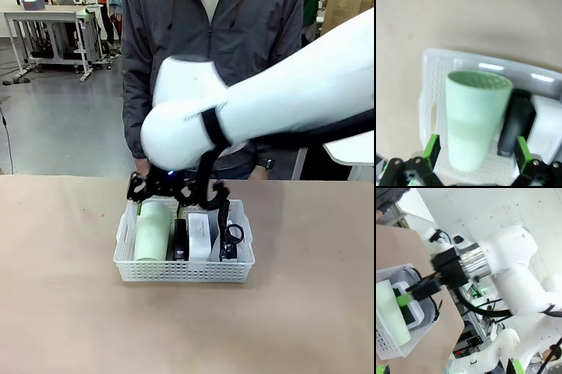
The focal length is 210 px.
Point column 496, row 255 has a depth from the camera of 0.4 meters.
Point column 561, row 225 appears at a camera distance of 2.9 meters.
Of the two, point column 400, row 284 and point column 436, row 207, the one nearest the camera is point column 400, row 284.
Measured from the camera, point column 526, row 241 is 0.4 meters away.
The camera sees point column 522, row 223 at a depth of 3.0 meters.
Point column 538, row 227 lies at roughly 2.9 meters from the camera.
